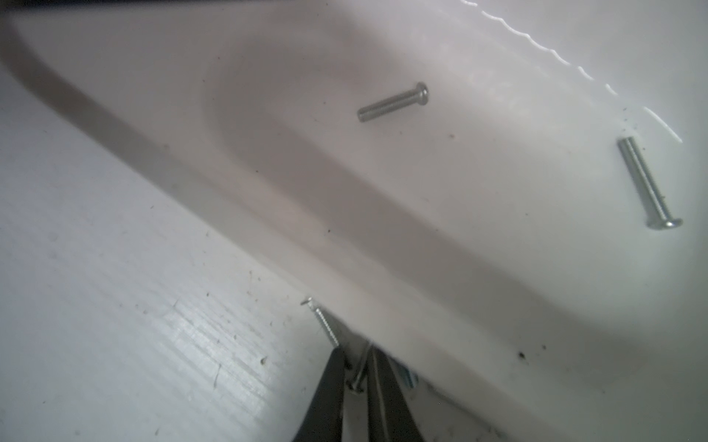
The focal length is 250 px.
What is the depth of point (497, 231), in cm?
11.5
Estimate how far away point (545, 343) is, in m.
0.108
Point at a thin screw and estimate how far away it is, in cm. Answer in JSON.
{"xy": [308, 301], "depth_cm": 10.4}
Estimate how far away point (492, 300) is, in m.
0.110
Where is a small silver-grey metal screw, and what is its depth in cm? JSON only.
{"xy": [416, 95], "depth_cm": 12.4}
